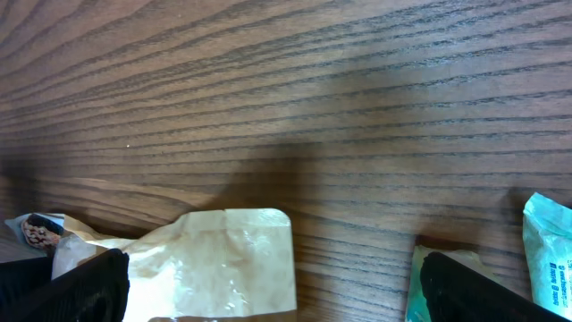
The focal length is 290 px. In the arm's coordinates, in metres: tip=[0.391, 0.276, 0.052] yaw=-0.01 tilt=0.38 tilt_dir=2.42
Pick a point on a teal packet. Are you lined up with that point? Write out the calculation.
Teal packet: at (547, 228)
Going straight down, the gripper lands at: (316, 207)
Offset right in the picture: about 0.086 m
Offset up in the picture: about 0.010 m (as if seen from straight overhead; perspective puts the point's pixel below the landing spot)
Picture right, in the arm's axes = (cos(yaw), sin(yaw)) = (cos(-0.01), sin(-0.01)) = (1.000, -0.010)
Picture up, in the arm's axes = (-sin(yaw), cos(yaw)) = (0.010, 1.000)
Move = offset right * picture right + offset up * picture up = 0.086 * (1.000, -0.010) + 0.010 * (0.010, 1.000) = (0.086, 0.009) m
New position = tip + move = (0.391, 0.276) + (0.086, 0.009) = (0.477, 0.285) m
Distance to move = sqrt(0.086^2 + 0.009^2) = 0.086 m
Lined up (within 0.02 m)? 0.086 >= 0.02, so no
